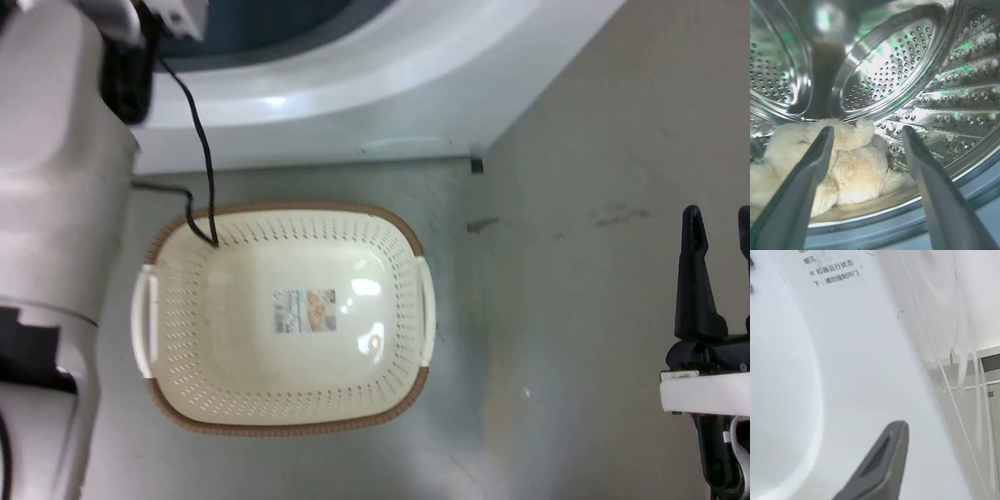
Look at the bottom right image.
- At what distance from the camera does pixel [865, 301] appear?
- It's 0.229 metres away.
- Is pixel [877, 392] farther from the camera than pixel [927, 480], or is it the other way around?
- Pixel [927, 480] is further away.
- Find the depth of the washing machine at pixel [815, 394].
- The camera is 0.291 metres from the washing machine at pixel [815, 394].
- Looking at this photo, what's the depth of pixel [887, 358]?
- 0.249 metres from the camera.
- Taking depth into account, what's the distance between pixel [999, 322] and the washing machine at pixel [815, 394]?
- Just about 0.596 metres.
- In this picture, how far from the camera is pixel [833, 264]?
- Around 0.221 metres.
